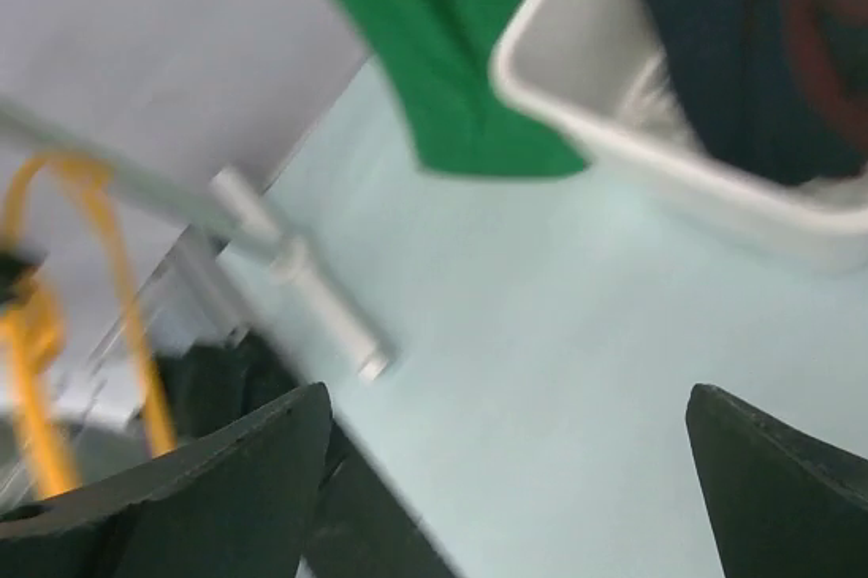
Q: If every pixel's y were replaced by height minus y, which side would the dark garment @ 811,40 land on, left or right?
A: right
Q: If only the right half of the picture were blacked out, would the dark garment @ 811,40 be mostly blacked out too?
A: yes
